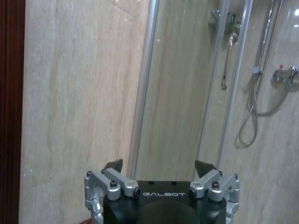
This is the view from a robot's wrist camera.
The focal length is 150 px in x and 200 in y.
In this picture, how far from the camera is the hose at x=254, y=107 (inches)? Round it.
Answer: approx. 45 in
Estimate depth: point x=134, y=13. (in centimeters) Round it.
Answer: approx. 72 cm
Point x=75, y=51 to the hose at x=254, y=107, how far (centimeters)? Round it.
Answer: approx. 121 cm
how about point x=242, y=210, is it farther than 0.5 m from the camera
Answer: yes
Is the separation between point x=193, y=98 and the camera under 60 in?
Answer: yes
